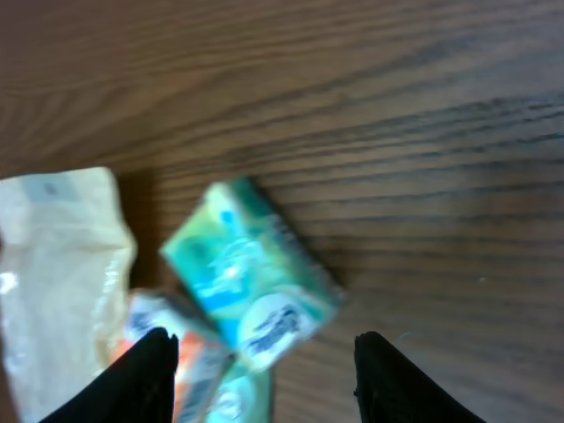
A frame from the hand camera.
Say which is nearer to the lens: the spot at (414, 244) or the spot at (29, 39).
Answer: spot at (414, 244)
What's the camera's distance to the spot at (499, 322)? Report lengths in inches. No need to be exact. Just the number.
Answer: 6
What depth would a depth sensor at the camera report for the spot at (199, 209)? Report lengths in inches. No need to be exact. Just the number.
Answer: 7
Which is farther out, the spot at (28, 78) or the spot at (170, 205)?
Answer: spot at (28, 78)
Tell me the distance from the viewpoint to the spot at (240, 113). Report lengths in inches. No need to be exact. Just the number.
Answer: 7
